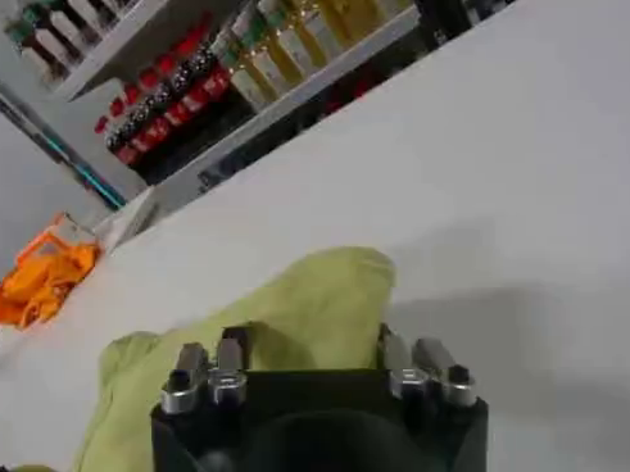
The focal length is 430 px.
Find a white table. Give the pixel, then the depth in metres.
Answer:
(521, 193), 0.245 metres

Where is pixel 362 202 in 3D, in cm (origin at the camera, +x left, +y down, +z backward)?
(-3.7, -2.7, -34.3)

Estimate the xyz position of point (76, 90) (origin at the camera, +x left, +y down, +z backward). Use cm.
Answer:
(63.9, -38.9, -110.8)

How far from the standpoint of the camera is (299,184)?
0.44 m

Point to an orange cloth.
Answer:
[40, 282]

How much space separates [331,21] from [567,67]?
73.7 cm

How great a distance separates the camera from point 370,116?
45.2cm

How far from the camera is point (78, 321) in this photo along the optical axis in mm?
582

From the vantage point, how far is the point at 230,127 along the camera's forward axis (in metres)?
1.11

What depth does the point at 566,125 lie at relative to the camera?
0.26 meters

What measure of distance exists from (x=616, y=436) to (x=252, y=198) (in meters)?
0.41

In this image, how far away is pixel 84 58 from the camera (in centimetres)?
107.1

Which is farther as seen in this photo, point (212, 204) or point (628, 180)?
point (212, 204)

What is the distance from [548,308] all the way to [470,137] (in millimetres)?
163

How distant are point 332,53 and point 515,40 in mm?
653

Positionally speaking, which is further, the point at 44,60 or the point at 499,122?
the point at 44,60

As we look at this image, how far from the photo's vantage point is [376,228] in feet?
1.00

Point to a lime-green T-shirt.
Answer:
(290, 308)

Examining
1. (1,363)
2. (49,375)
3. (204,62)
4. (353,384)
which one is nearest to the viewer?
(353,384)

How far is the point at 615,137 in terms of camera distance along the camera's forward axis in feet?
0.76
